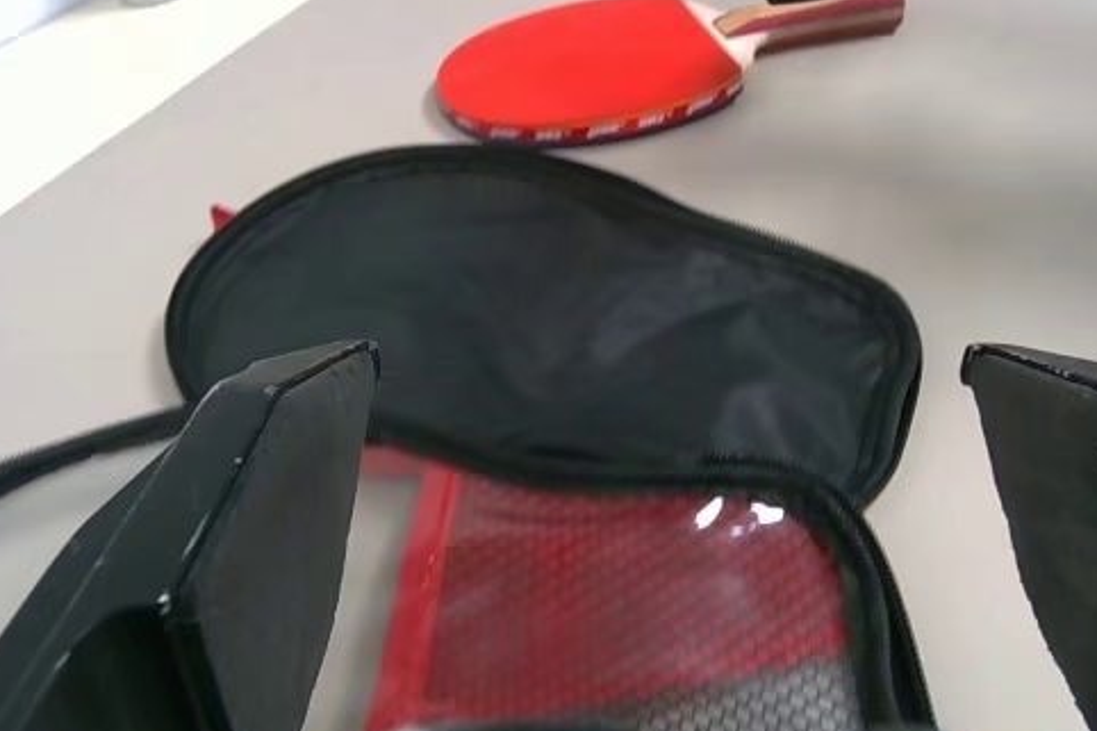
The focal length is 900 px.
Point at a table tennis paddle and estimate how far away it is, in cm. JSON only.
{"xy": [649, 62], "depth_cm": 45.7}
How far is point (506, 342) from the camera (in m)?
0.30
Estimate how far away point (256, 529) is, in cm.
6.8
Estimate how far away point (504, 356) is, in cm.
29.3
